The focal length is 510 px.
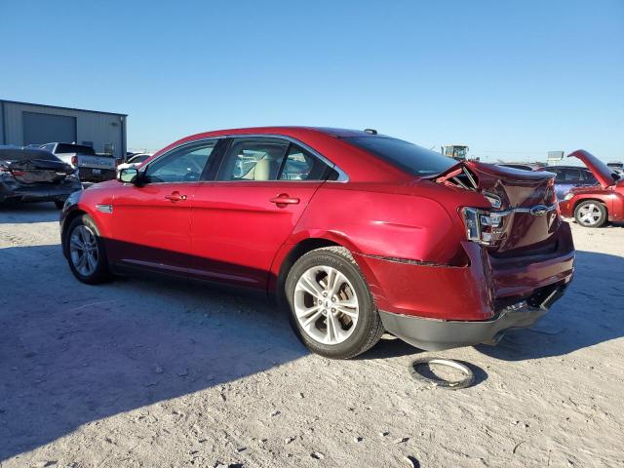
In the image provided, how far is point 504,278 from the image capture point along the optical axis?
117 inches

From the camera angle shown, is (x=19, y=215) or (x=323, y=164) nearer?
(x=323, y=164)

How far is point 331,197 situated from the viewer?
3.29 m

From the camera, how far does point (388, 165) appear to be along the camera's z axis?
10.8 feet

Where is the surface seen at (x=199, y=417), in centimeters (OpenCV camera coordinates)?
(-57, 94, 258)

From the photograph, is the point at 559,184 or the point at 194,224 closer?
the point at 194,224

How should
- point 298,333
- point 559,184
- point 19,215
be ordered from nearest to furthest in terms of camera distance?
point 298,333 → point 19,215 → point 559,184

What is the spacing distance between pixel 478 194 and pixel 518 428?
1.26 metres

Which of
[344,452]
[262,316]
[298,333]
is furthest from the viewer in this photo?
[262,316]

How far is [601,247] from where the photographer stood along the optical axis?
823 cm

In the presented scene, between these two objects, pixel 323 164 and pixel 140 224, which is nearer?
pixel 323 164

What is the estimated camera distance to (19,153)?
10.3m

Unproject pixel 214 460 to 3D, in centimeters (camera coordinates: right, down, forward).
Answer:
(-43, 100, 222)

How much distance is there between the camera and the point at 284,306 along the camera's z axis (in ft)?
11.7

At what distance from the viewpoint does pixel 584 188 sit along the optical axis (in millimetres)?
11812

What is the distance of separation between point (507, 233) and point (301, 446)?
5.57ft

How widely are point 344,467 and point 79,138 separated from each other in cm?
3460

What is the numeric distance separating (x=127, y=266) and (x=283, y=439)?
9.43 ft

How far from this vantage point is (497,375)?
315 centimetres

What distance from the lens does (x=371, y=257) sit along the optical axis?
302 cm

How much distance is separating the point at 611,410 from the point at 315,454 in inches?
66.4

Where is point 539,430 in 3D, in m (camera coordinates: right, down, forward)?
(1.14, 0.99, 2.54)

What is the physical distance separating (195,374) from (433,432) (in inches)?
56.3
